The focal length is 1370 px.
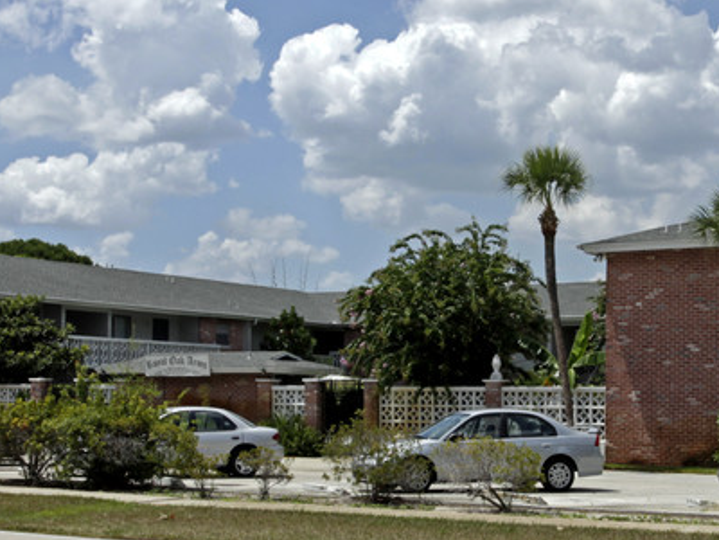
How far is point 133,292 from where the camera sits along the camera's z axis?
180 ft

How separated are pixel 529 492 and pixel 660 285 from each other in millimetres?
11230

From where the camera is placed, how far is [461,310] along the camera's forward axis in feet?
123

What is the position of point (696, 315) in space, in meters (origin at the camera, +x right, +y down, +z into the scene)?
(8.04, 1.09, 32.13)

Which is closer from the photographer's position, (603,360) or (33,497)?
(33,497)

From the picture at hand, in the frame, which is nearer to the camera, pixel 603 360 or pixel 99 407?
pixel 99 407

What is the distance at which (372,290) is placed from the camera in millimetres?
39154

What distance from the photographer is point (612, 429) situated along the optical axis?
33127 millimetres

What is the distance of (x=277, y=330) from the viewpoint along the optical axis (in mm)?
57787

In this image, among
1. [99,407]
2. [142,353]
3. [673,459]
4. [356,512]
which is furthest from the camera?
[142,353]

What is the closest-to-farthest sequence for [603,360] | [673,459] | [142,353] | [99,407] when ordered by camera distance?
[99,407]
[673,459]
[603,360]
[142,353]

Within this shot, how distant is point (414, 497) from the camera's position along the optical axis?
23040 mm

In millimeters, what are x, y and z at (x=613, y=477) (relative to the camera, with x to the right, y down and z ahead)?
(5423, 4431, 28672)

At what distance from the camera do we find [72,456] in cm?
2537

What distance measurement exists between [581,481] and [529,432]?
11.1ft

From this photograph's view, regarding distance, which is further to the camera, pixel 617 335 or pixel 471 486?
pixel 617 335

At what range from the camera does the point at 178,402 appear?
39458 millimetres

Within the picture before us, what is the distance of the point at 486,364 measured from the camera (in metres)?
38.3

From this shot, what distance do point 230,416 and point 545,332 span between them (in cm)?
1522

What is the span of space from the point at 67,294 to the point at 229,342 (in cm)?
864

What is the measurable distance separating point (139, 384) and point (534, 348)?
17.9 meters

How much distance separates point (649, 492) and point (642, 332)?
8800 millimetres

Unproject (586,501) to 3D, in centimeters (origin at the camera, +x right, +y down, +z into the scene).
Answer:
(382, 388, 2258)
